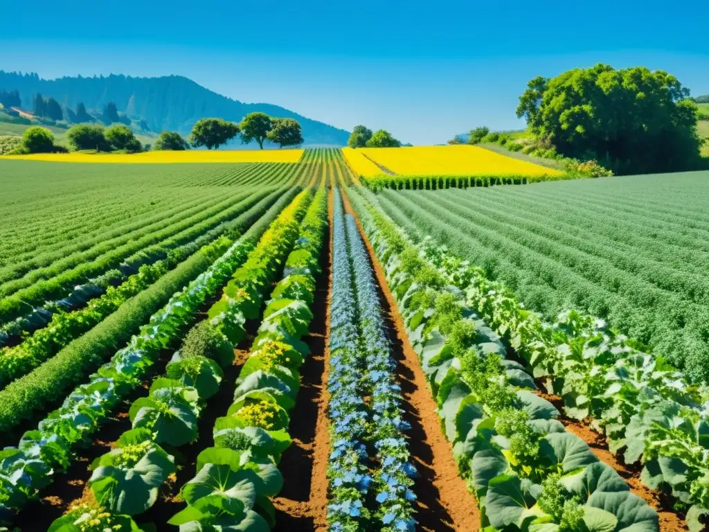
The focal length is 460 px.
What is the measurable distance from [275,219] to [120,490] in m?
23.3

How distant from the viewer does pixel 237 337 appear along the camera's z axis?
11047mm

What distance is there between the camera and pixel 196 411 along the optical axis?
25.3ft

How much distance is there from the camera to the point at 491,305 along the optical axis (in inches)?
441

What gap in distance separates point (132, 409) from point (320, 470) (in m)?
3.22

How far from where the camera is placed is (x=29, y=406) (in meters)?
8.27

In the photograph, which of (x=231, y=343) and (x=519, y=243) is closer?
(x=231, y=343)

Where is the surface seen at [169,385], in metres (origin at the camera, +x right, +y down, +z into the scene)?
(-3.19, 2.06, 7.88)

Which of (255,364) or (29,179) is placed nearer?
(255,364)

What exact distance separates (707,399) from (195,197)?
39.0m

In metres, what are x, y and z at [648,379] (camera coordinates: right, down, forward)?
(4.39, 1.69, 6.84)

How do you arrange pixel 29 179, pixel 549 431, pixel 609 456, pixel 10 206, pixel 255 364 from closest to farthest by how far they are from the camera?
pixel 549 431
pixel 609 456
pixel 255 364
pixel 10 206
pixel 29 179

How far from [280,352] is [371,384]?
1919mm

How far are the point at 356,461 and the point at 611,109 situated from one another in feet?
226

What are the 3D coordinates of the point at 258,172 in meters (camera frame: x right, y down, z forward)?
(-14.42, -14.10, 68.81)

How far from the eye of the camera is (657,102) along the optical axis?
203 feet

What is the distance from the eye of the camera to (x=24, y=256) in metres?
18.8

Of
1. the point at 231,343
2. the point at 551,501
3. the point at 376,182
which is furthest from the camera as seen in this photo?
the point at 376,182

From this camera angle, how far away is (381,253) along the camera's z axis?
18.9 meters

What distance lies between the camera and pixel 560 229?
1975 centimetres

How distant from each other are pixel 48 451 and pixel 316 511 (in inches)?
158

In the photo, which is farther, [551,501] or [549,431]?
[549,431]

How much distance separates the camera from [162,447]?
23.1ft
